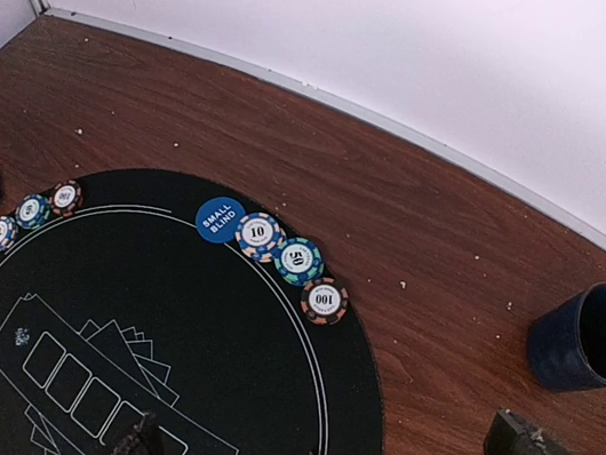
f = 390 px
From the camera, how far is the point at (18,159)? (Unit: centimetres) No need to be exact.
40 cm

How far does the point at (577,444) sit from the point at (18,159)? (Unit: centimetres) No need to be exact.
71 cm

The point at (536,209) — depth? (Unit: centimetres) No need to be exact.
39 cm

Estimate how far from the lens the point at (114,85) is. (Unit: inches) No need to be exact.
18 in

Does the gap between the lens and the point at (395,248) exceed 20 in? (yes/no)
no

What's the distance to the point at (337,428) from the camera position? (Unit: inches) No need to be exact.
11 in

